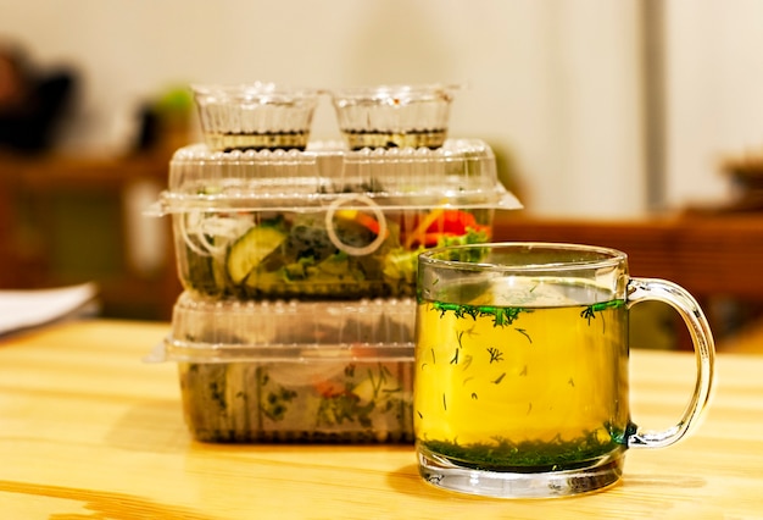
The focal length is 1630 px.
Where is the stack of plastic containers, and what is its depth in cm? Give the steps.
Location: (313, 258)
Edge pixels: (240, 441), (384, 87)
Size in pixels = √((384 − 240)² + (441 − 87)²) = 382 px
Physical size ≈ 16.9 cm
Depth = focal length × physical size / size in pixels = 1630 × 16.9 / 382 = 72.1 cm
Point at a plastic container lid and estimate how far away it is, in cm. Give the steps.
Location: (335, 180)
Edge pixels: (171, 180), (496, 176)
Size in pixels = √((496 − 171)² + (180 − 176)²) = 325 px
Physical size ≈ 14.4 cm
Depth = focal length × physical size / size in pixels = 1630 × 14.4 / 325 = 72.2 cm
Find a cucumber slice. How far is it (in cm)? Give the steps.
Location: (251, 250)
Edge pixels: (228, 274), (276, 228)
Size in pixels = √((276 − 228)² + (274 − 228)²) = 66 px
Physical size ≈ 2.9 cm
Depth = focal length × physical size / size in pixels = 1630 × 2.9 / 66 = 71.6 cm
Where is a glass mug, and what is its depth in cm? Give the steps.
Location: (535, 368)
Edge pixels: (413, 414), (699, 306)
Size in pixels = √((699 − 413)² + (414 − 306)²) = 306 px
Physical size ≈ 11.9 cm
Depth = focal length × physical size / size in pixels = 1630 × 11.9 / 306 = 63.4 cm
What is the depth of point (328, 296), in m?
0.722
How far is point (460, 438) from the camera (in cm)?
63.8
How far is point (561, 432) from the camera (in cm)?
63.2
